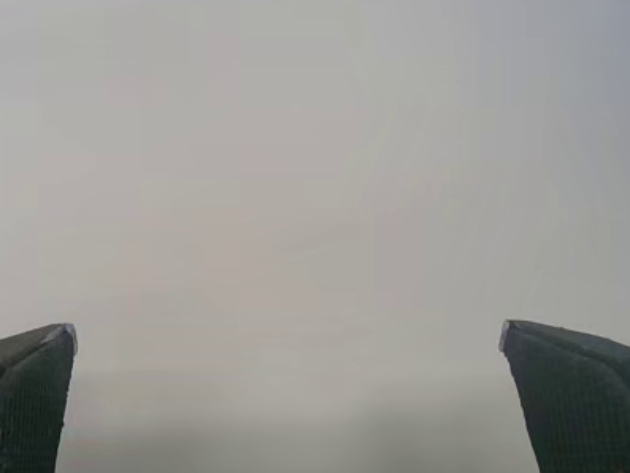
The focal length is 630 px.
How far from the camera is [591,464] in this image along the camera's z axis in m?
0.079

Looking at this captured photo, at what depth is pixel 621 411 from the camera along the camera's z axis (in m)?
0.074

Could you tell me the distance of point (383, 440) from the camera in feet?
0.358

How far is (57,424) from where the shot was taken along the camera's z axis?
0.278ft

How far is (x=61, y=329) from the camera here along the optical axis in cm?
9.1

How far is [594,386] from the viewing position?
0.261ft

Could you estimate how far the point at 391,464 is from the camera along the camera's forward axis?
10.6cm

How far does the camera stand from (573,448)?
0.083 meters

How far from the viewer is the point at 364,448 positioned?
0.356ft
